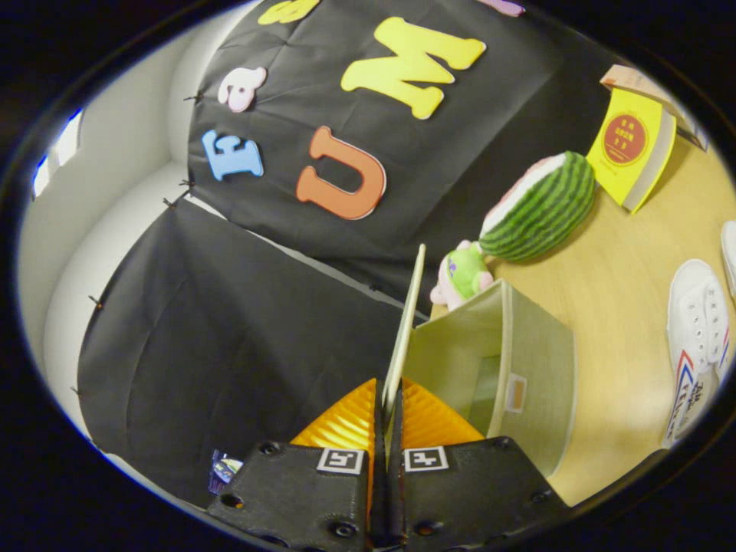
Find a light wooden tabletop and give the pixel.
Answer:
(625, 307)

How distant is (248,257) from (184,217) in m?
0.425

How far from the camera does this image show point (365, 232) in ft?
2.766

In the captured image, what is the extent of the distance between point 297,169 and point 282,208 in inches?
7.85

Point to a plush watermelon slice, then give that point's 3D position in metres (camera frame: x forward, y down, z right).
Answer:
(540, 207), at (0.326, -0.136, 0.289)

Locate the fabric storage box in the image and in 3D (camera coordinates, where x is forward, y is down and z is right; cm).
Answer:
(533,368), at (18.4, 10.4, 15.9)

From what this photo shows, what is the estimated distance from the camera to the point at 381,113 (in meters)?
0.518

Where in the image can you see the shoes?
[698, 322]

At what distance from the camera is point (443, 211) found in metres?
0.688

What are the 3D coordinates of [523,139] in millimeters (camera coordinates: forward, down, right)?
(439, -406, 387)

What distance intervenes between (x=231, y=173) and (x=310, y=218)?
0.430 metres

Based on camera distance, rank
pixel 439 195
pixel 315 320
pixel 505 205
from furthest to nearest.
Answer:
pixel 315 320 > pixel 439 195 > pixel 505 205

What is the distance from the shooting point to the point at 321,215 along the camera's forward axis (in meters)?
0.839

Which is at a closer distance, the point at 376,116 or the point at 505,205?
the point at 505,205

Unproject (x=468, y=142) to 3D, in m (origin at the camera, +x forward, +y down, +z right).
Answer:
(0.507, -0.399, 0.252)

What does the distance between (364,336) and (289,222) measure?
588 millimetres

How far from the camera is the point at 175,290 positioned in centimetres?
69.6

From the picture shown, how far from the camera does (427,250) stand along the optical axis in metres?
0.815

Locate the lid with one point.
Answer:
[404,330]

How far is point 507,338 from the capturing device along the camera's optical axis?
192mm

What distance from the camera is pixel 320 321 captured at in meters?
0.901

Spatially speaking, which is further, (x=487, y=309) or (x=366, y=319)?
(x=366, y=319)

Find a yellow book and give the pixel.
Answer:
(632,146)
